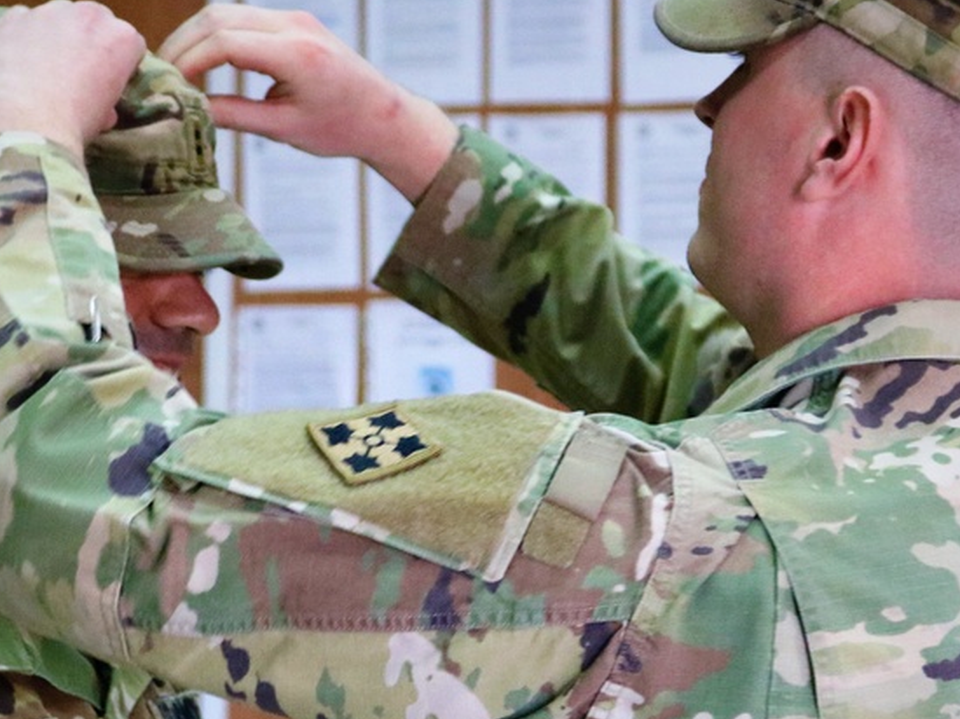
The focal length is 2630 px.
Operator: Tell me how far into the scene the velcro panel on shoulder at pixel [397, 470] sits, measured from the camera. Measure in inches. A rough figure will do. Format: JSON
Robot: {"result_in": 50}
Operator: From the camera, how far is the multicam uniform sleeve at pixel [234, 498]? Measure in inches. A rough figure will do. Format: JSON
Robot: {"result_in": 50}
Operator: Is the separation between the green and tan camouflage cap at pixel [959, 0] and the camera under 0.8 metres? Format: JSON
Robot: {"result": false}
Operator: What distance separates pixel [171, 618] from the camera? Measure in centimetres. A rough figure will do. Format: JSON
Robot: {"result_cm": 127}
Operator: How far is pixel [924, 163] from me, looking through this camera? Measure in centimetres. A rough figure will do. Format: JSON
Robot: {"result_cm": 139}
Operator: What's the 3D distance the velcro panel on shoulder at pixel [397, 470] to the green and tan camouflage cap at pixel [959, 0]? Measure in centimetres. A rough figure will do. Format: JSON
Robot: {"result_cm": 39}
